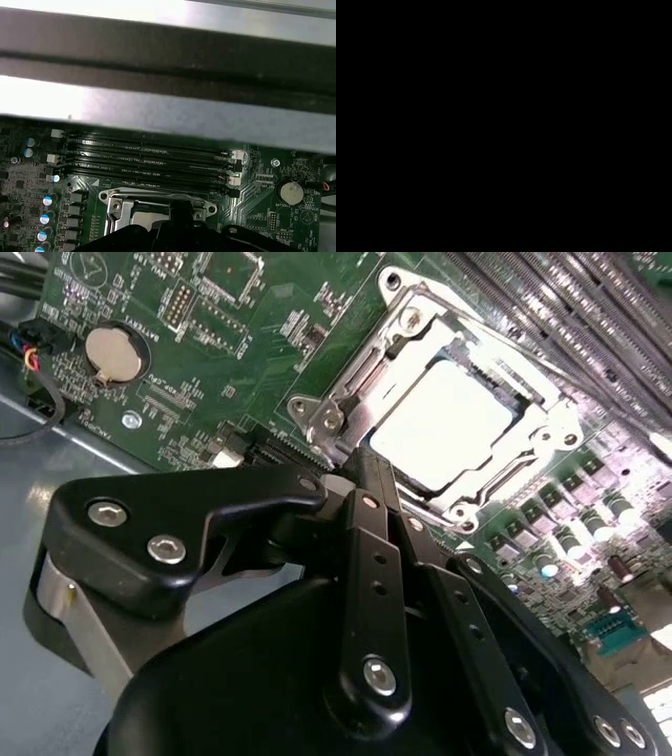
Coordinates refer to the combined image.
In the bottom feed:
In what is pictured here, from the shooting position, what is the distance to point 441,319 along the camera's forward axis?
140 mm

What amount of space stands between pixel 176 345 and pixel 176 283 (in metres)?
0.021

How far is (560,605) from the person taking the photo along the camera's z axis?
8.68 inches

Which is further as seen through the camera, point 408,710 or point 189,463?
point 189,463

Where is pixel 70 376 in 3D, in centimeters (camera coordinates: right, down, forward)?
(-10.3, -4.9, 16.2)

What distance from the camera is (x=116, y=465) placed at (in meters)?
0.175

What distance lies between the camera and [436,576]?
0.096 metres

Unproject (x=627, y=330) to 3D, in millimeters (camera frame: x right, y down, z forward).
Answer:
(100, -59, 141)

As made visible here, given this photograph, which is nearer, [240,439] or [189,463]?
[240,439]

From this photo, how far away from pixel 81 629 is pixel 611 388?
0.179 metres

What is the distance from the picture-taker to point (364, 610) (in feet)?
0.244

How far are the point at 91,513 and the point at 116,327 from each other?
10.4 cm

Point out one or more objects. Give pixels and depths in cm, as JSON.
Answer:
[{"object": "metal-framed motherboard socket", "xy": [462, 357], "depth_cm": 14.6}, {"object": "cpu", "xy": [449, 424], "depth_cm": 15.7}, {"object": "coin battery", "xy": [113, 353], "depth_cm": 15.0}]

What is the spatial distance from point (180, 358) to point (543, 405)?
0.138 meters

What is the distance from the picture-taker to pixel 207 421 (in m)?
0.170

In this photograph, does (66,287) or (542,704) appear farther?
(66,287)

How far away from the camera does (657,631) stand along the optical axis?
0.186 metres

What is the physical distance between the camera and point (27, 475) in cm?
15.1
